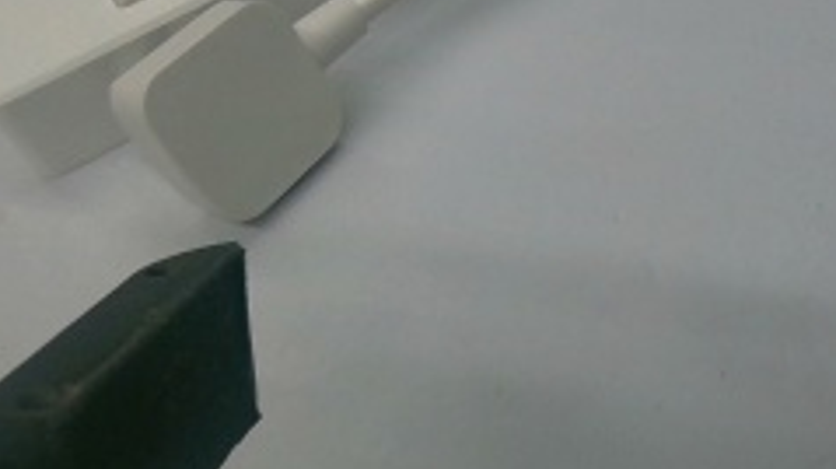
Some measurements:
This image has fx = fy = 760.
**Question:** What depth would a depth sensor at the camera report for the white plug seen at (229, 106)?
1) 33 cm 2) 15 cm
**Answer:** 2) 15 cm

**Question:** How wide is the white plug seen at (229, 106), so I know how far to open the claw?
1) 4 cm 2) 2 cm
**Answer:** 1) 4 cm

